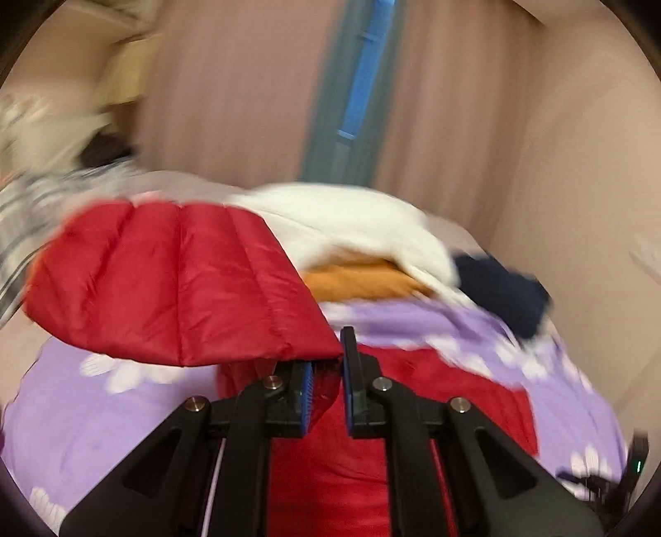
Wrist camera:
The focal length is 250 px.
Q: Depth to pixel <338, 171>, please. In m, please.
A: 1.197 m
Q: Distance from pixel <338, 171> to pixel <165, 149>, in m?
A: 0.859 m
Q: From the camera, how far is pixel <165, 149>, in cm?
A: 89.7 cm
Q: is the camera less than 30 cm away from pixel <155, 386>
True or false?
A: true
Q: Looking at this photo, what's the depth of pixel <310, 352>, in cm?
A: 8.6 cm
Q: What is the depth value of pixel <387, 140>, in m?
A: 1.148 m
